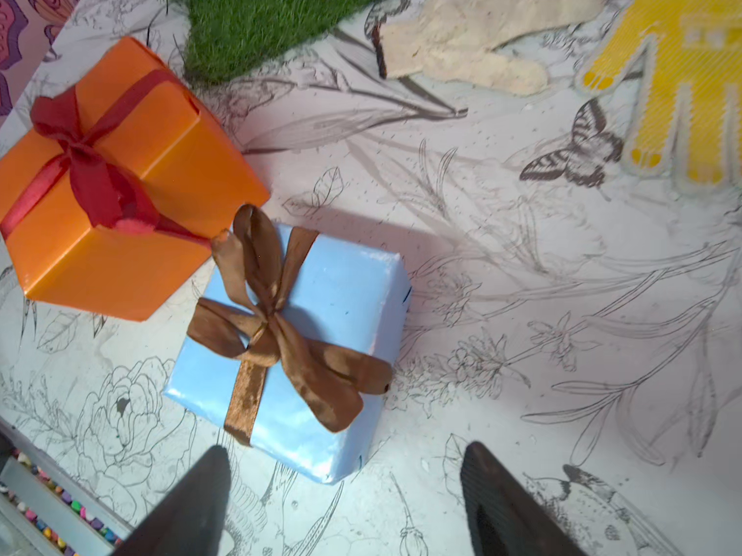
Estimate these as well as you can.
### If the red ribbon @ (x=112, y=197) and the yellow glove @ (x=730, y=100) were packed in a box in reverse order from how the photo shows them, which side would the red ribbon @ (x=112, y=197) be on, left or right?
Right

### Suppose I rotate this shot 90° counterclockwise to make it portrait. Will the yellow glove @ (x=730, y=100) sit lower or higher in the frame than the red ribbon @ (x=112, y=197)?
Higher

